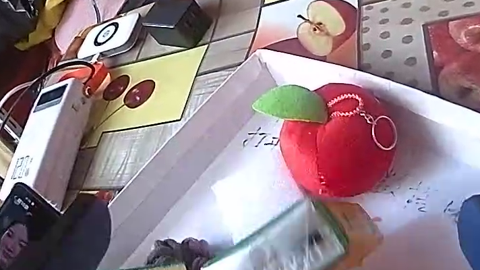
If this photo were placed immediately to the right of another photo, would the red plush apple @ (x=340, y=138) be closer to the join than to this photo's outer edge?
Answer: no
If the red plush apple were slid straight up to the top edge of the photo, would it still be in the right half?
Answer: yes
